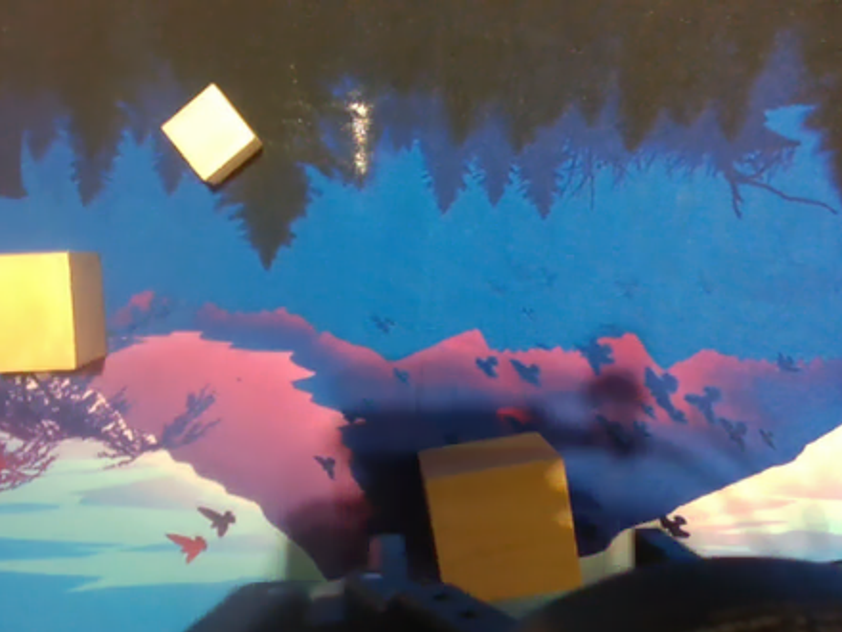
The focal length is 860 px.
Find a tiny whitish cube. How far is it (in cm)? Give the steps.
Position in the image: (211, 133)
Opposite edges: (186, 104), (238, 169)
Size in pixels = √((238 − 186)² + (169 − 104)²) = 83 px
True size ≈ 3.6 cm
Distance from the camera = focal length × true size ÷ size in pixels = 860 × 3.6 ÷ 83 = 37.3 cm
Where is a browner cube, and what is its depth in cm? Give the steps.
Position in the image: (500, 516)
Opposite edges: (487, 439), (514, 597)
Size in pixels = √((514 − 487)² + (597 − 439)²) = 160 px
True size ≈ 7.3 cm
Distance from the camera = focal length × true size ÷ size in pixels = 860 × 7.3 ÷ 160 = 39.2 cm
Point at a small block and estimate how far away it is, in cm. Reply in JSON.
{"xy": [29, 313], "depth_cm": 36.9}
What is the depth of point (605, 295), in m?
0.42
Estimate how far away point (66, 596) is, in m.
0.43
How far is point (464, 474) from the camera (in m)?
0.37
